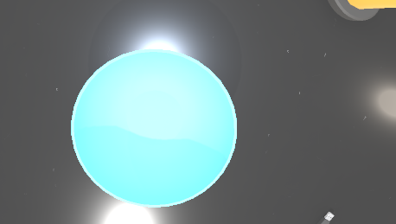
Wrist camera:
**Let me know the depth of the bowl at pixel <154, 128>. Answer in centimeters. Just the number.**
36.9

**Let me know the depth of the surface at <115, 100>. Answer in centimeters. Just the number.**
34.8

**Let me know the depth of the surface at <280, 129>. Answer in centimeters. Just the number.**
39.3

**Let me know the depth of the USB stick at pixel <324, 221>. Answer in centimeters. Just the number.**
43.2

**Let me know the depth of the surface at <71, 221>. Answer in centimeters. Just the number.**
39.2

